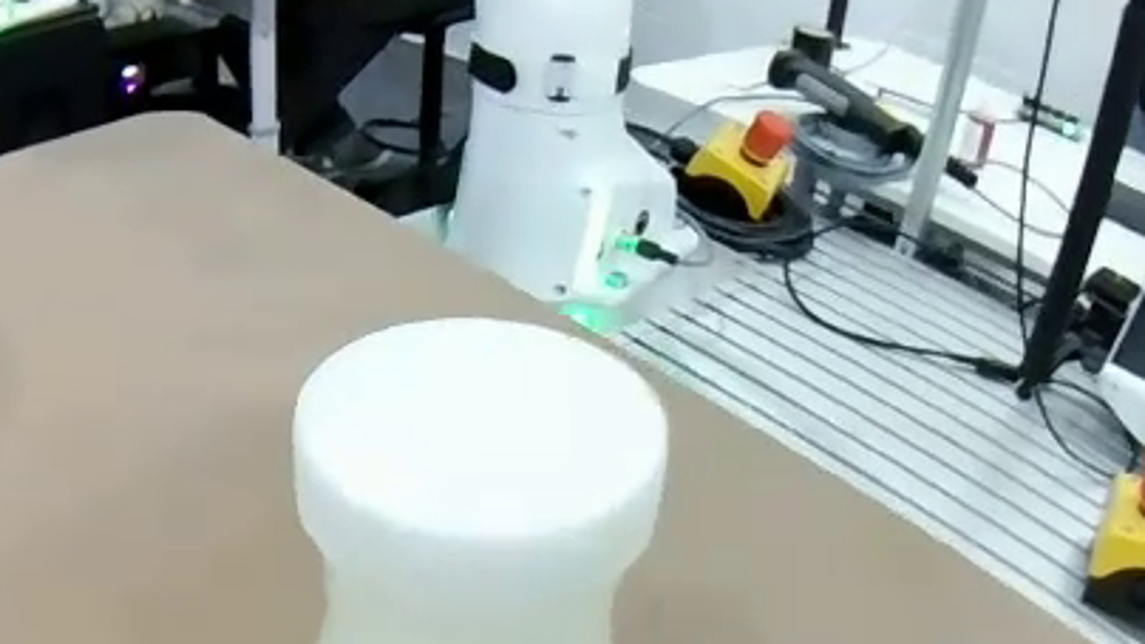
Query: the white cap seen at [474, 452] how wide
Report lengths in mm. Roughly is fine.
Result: 48 millimeters
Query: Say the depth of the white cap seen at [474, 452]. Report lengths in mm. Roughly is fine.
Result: 130 millimeters
